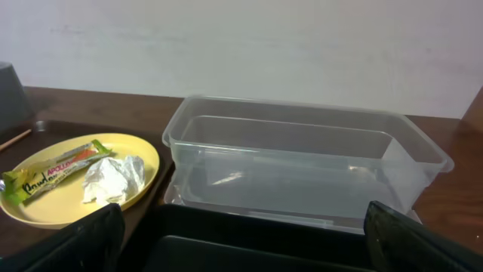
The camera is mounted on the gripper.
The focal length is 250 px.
Could you work out how far sideways the hand has to go to line up with the yellow plate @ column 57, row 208 (inches)? Use signs: + is right.
Answer:
-8.7
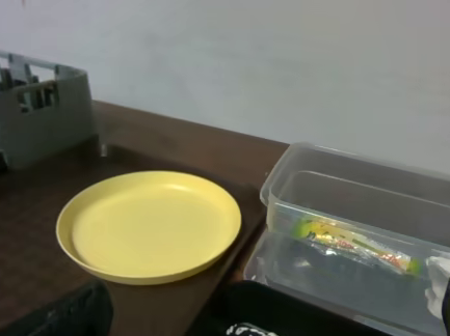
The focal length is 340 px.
Could you work out how far sideways the hand has to go to line up with the yellow plate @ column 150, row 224 (inches)? Positive means right.
Answer:
-5.3
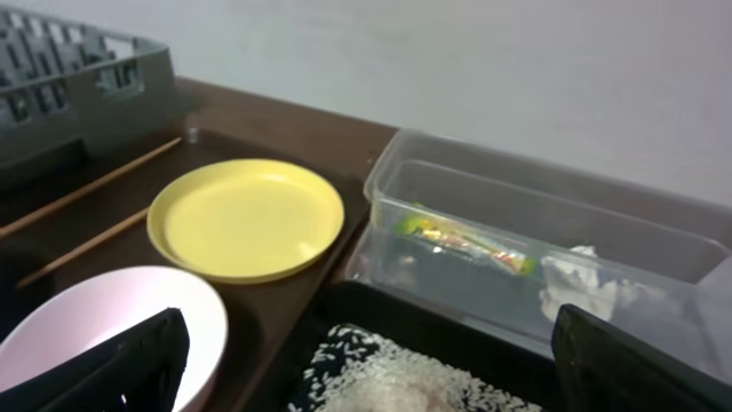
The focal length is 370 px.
Could you work out how far sideways the hand has to go to line up with the yellow plate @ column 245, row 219 (inches)? Count right as positive.
Answer:
-4.8
